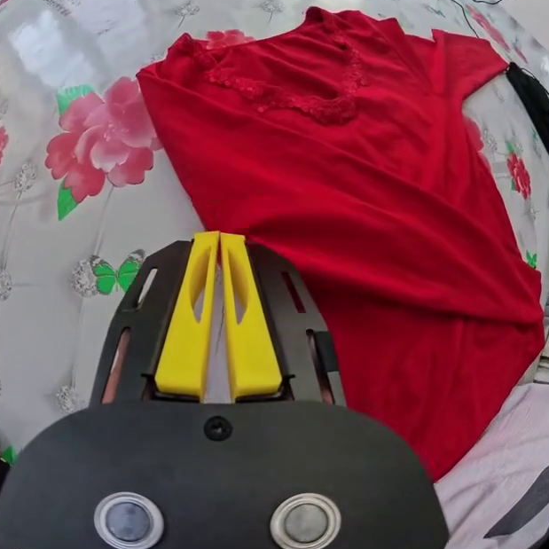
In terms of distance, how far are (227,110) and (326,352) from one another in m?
0.22

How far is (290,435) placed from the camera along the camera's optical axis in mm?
53

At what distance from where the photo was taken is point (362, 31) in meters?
0.24

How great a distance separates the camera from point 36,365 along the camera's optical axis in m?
0.17

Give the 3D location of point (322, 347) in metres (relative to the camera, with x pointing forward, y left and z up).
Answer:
(0.080, -0.016, -0.024)

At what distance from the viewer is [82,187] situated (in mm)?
184

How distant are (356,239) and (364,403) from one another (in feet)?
0.51

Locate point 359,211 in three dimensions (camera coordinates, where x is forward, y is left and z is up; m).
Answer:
(0.219, -0.079, 0.055)

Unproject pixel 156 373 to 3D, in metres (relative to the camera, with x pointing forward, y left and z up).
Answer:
(0.062, 0.032, -0.029)

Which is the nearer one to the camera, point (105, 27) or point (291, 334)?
point (291, 334)

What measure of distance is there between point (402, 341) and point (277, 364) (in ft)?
0.68

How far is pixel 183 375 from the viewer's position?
2.51 inches

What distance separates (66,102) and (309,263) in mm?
332

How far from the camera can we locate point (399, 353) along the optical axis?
23.2cm

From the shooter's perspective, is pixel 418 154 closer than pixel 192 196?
No

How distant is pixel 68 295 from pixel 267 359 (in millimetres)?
215

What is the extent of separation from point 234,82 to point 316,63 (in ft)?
0.37

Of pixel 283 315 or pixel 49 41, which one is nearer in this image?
pixel 283 315

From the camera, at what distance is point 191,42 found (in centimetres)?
18.4

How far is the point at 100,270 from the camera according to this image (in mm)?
187

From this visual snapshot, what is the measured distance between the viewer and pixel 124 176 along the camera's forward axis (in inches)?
7.58
